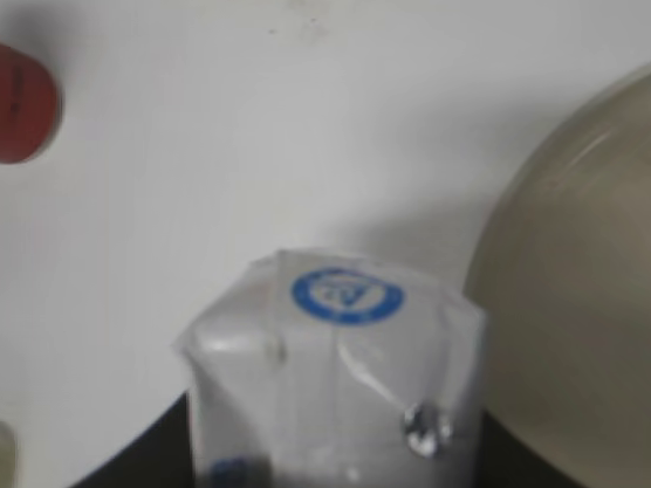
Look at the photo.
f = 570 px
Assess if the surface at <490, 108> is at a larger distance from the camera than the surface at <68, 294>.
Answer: No.
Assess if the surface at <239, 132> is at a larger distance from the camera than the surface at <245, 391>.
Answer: Yes.
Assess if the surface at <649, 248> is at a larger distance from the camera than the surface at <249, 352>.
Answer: Yes.
